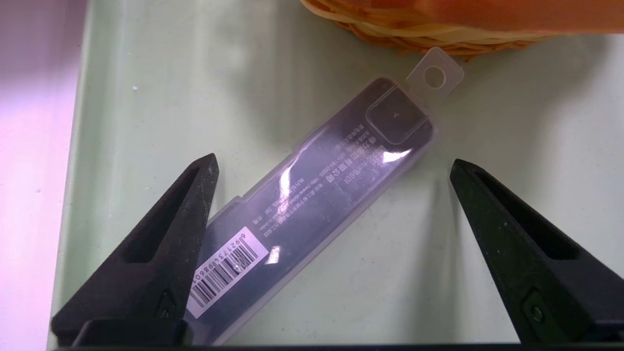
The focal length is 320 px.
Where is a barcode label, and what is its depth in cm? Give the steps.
Pixel: (239, 255)
Opposite edges: (208, 258), (233, 286)
Size in the image = sqrt((233 - 208)**2 + (286 - 258)**2) = 38 px
True size ~ 1.3 cm
Distance from the camera = focal length * true size / size in the image = 320 * 1.3 / 38 = 10.9 cm
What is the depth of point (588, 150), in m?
0.136
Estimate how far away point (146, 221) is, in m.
0.085
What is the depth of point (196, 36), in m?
0.145
